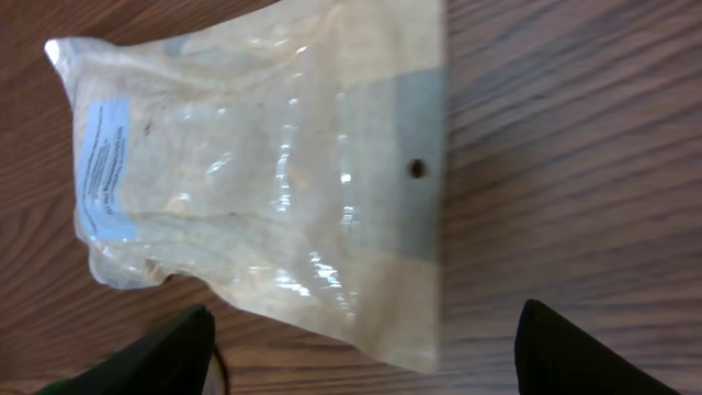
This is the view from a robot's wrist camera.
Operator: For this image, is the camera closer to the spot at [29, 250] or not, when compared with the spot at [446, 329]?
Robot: No.
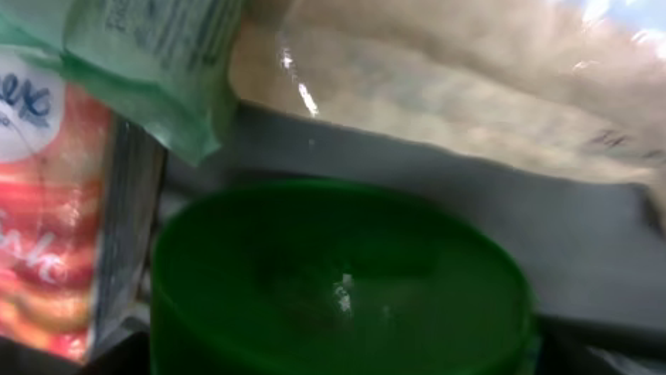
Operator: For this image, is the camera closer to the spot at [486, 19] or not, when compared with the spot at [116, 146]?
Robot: Yes.
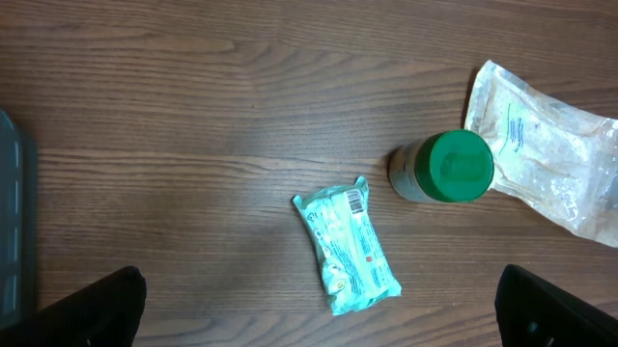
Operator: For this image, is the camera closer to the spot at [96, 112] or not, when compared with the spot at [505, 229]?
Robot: Yes.
